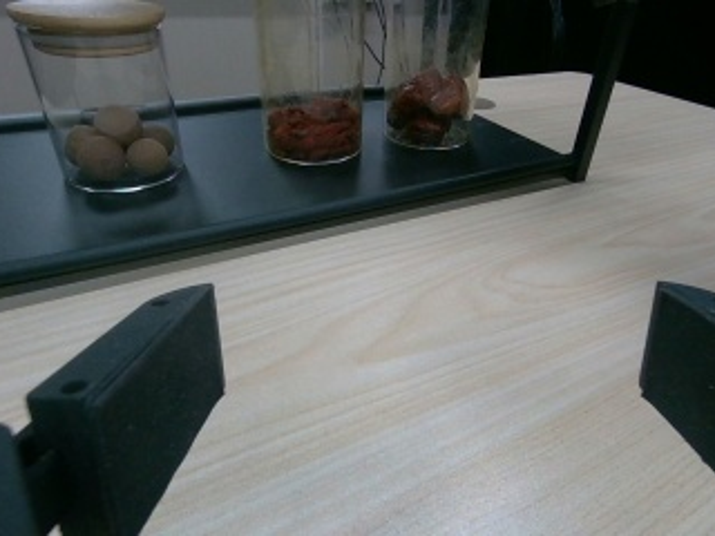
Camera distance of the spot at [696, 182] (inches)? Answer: Estimated at 13.0 inches.
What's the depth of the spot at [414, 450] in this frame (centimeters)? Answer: Around 14.9 centimeters.
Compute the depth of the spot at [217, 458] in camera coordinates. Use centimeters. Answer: Around 14.7 centimeters.
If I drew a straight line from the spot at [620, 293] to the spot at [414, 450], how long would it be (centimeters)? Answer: 13.3 centimeters
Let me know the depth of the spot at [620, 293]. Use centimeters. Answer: Estimated at 21.8 centimeters.
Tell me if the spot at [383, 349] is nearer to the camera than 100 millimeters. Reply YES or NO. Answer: NO
